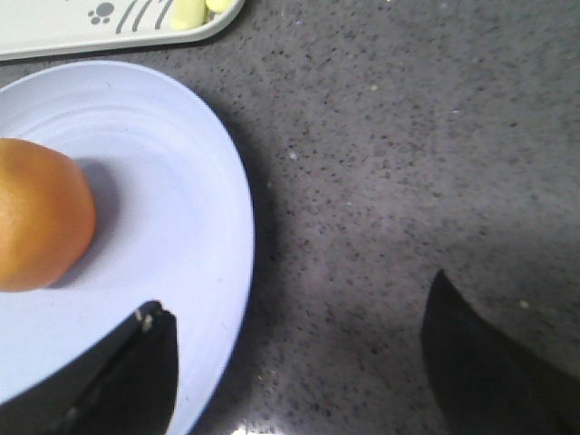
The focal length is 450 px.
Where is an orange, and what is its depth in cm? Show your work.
Position in the image: (47, 204)
Endpoints: (48, 149), (48, 285)
Size in pixels = 285 − 149 = 136 px
Actual size ≈ 6.5 cm
Distance from the camera = focal length × actual size ÷ size in pixels = 450 × 6.5 ÷ 136 = 21.5 cm
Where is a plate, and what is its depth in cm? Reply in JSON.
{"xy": [158, 158], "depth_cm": 24.6}
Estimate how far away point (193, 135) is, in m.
0.232
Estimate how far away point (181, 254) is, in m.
0.224
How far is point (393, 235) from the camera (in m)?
0.205
